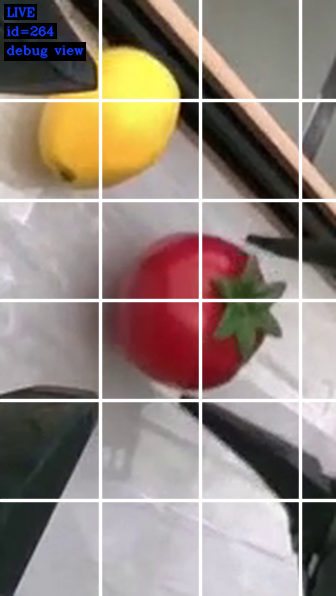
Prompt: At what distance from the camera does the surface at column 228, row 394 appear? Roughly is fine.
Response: It's roughly 41 centimeters from the lens.

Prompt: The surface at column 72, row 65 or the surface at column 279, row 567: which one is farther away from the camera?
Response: The surface at column 279, row 567 lies farther out.

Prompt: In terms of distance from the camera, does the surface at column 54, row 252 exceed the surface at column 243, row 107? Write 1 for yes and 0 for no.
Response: 0

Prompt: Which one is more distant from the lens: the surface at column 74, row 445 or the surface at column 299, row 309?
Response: That would be the surface at column 299, row 309.

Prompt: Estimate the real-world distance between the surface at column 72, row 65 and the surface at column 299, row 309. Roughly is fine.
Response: That's roughly 36 centimeters.

